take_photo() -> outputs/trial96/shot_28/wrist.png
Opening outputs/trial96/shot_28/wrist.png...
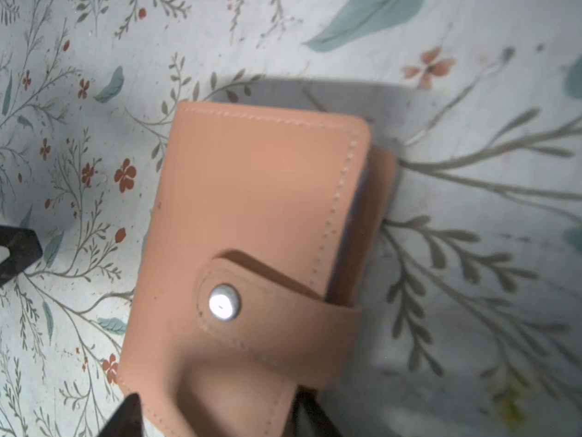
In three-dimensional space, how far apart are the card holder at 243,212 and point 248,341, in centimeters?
around 3.4 cm
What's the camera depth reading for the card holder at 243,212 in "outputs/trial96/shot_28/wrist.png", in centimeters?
around 8.9 cm
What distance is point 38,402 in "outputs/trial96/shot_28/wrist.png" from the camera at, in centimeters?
around 17.4 cm
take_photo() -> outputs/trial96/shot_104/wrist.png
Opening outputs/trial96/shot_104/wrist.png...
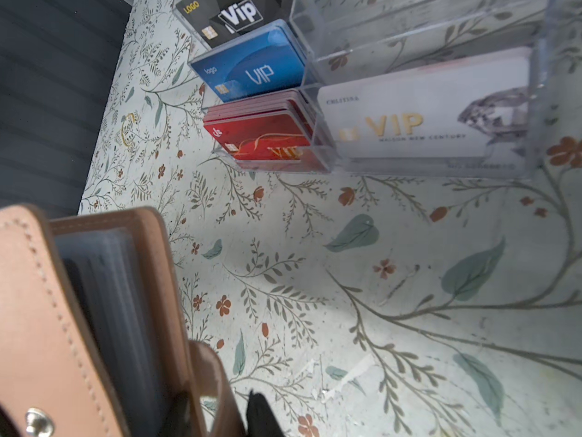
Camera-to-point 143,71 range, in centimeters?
around 46.6 cm
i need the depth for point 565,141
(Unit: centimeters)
around 16.5 cm
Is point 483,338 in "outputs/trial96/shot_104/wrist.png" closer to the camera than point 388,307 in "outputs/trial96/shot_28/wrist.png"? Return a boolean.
false
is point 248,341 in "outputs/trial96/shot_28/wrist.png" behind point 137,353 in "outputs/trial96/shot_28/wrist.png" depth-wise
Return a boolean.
false
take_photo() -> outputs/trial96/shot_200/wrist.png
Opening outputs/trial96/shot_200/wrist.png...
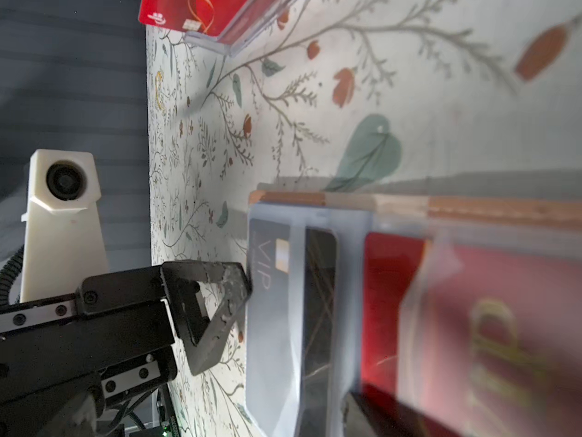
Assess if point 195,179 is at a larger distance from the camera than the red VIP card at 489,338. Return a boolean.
true
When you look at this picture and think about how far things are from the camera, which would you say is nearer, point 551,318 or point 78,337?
point 551,318
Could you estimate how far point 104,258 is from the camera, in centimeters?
around 17.9 cm
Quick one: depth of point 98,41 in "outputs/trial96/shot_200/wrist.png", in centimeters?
around 53.1 cm
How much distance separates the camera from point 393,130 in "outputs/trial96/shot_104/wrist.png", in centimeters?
around 17.8 cm
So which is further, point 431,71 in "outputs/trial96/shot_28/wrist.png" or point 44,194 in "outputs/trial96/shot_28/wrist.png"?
point 44,194 in "outputs/trial96/shot_28/wrist.png"
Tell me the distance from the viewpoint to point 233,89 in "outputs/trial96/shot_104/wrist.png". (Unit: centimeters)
around 23.3 cm
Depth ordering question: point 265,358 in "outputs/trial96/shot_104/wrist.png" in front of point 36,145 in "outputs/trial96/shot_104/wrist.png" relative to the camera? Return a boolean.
true
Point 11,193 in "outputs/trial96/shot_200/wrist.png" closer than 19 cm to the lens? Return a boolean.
false
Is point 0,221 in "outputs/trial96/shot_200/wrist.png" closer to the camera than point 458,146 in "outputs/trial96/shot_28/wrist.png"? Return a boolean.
false
